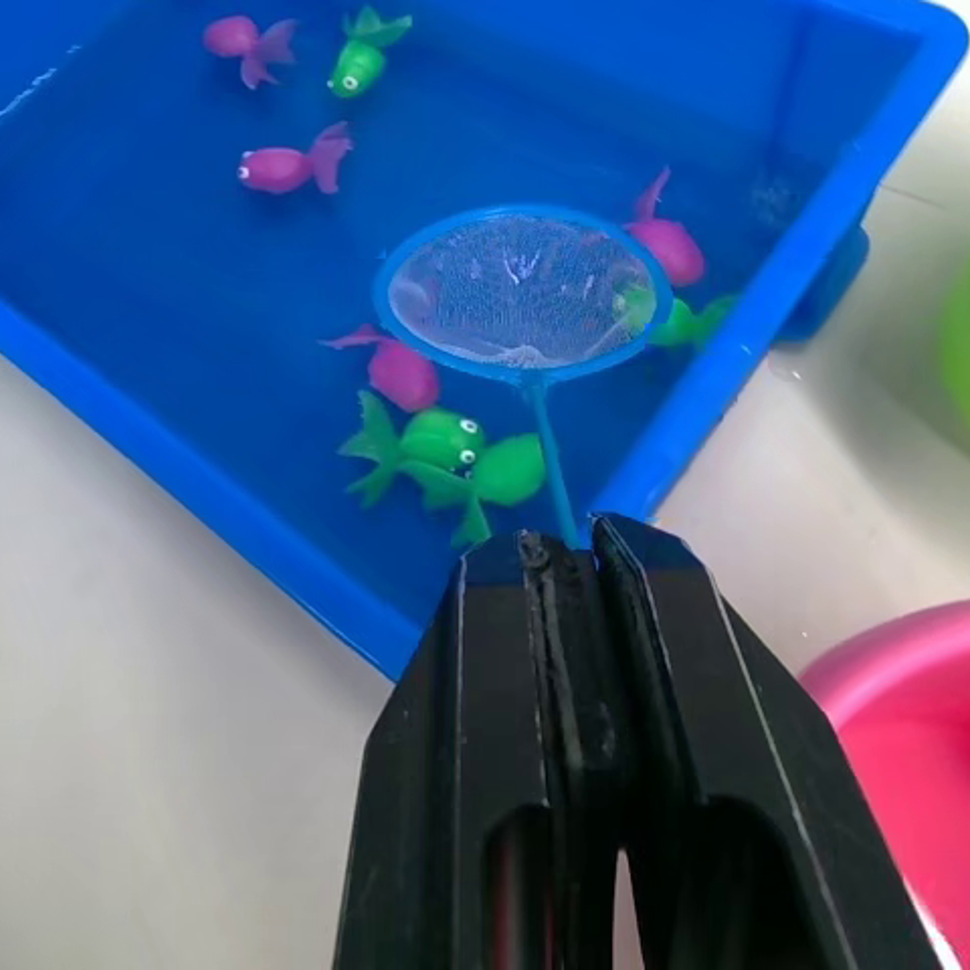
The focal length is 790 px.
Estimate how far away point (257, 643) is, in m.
0.233
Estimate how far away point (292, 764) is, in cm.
22.0
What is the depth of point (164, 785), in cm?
22.4
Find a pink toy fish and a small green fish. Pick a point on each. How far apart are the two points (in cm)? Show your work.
Pink toy fish: at (235, 35), depth ≈ 28.6 cm
Small green fish: at (360, 61), depth ≈ 27.4 cm
Difference across the image ≈ 5.1 cm
Depth difference = 28.6 - 27.4 = 1.2 cm
Distance = √(difference across the image² + depth difference²) = √(5.1² + 1.2²) = 5.2 cm
